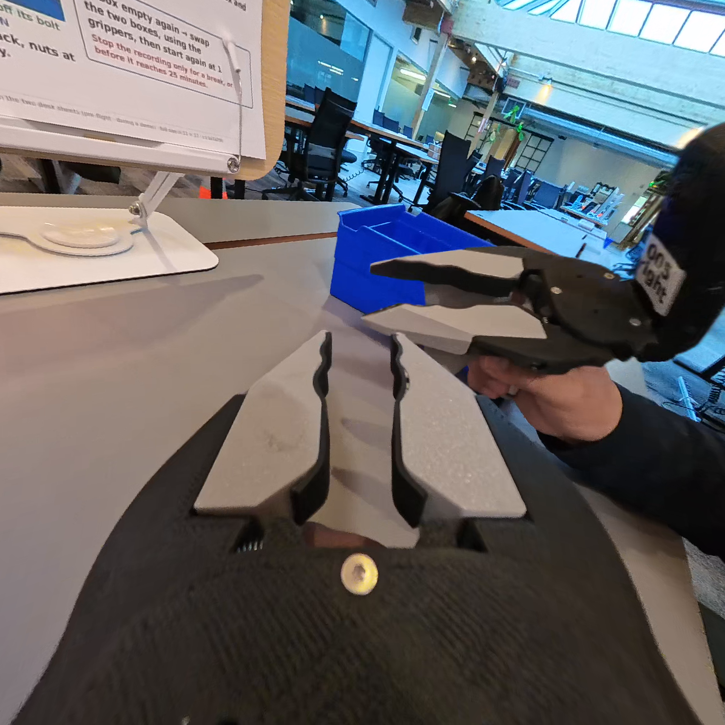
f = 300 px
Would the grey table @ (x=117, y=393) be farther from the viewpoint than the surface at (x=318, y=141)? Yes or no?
No.
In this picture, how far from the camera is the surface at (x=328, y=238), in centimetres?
57
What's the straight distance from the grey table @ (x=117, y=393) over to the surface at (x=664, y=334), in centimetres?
34
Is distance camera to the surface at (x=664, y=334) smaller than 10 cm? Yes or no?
No.
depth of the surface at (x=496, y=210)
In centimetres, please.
209
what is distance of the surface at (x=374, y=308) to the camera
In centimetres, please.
38
